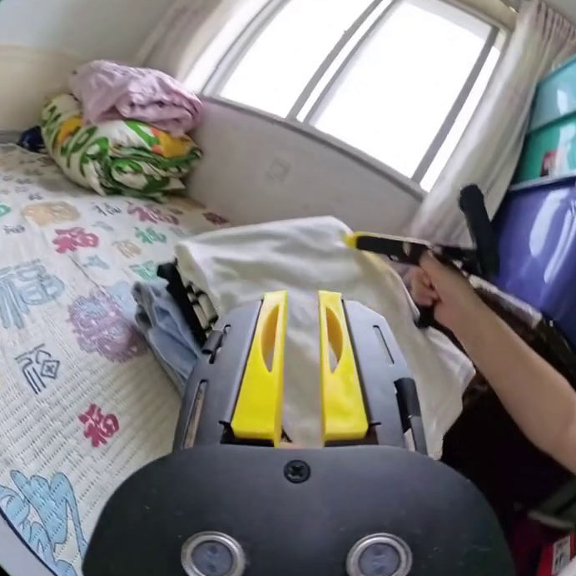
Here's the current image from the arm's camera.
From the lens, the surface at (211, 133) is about 1.152 m away.
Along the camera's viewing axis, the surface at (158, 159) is 0.960 m out.
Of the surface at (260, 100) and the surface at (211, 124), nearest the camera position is the surface at (211, 124).
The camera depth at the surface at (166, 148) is 0.979 m.
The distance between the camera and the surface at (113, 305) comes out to 0.399 m.
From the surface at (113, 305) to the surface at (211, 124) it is 1.229 m.
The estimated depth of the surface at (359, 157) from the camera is 0.986 m.
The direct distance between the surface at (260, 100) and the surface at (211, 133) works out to 0.499 m.
